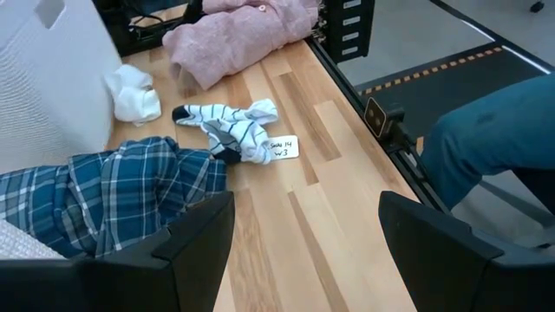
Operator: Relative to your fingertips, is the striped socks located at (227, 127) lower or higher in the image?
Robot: higher
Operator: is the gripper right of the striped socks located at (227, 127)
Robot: yes
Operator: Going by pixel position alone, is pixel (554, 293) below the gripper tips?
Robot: yes
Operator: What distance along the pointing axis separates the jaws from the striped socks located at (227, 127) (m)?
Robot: approx. 0.255 m
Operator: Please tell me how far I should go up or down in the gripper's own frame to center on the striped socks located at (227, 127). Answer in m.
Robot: 0.030 m down
